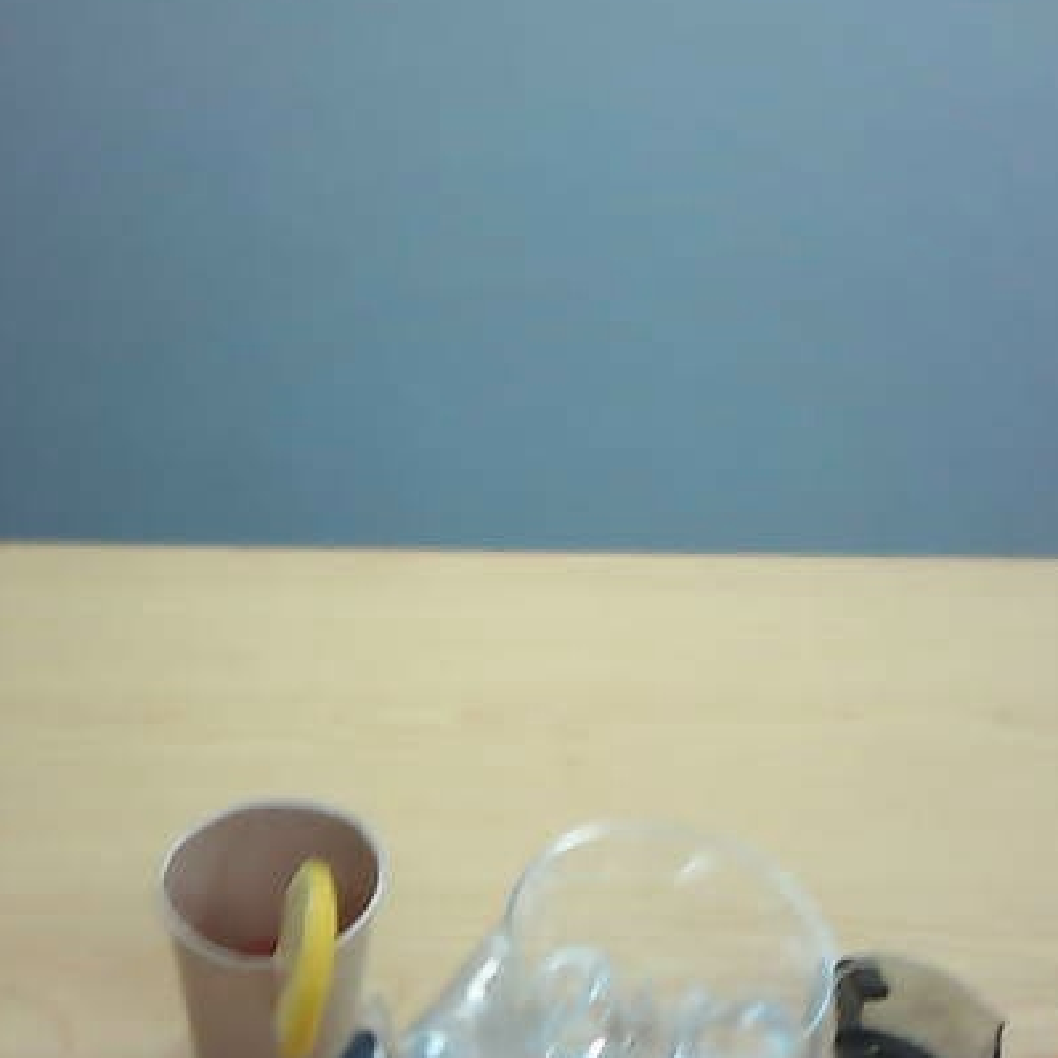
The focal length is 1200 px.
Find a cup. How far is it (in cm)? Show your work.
Pixel: (232, 868)
Opposite edges: (174, 944), (361, 982)
Size in pixels = √((361 − 174)² + (982 − 944)²) = 191 px
True size ≈ 6.2 cm
Distance from the camera = focal length × true size / size in pixels = 1200 × 6.2 / 191 = 39.0 cm
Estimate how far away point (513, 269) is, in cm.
157.5
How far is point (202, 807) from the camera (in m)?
0.563
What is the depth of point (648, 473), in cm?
176.4
